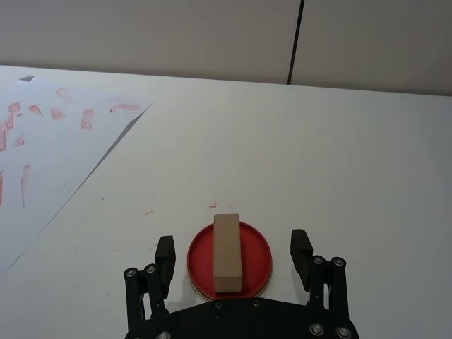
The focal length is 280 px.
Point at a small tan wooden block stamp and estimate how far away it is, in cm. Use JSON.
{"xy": [226, 253], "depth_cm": 18.2}
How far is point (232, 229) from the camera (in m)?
0.195
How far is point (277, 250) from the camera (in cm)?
21.9
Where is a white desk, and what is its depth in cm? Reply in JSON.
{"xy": [332, 156], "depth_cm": 29.1}
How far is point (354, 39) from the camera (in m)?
0.369
